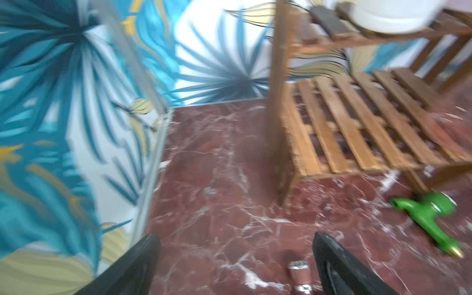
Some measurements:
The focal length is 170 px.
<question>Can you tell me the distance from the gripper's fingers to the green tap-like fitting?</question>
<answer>421 millimeters</answer>
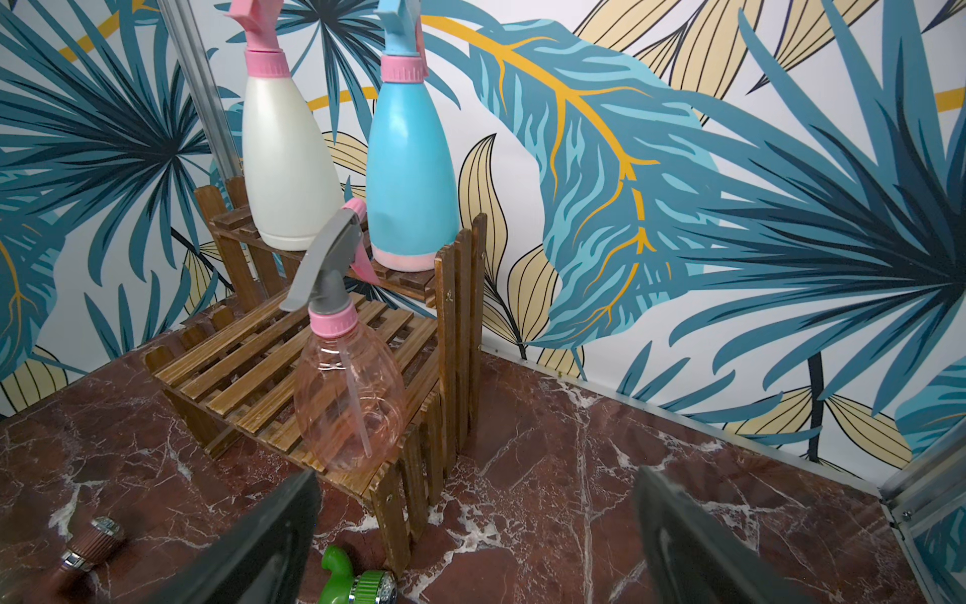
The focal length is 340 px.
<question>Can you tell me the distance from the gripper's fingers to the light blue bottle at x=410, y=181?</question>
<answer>223 millimeters</answer>
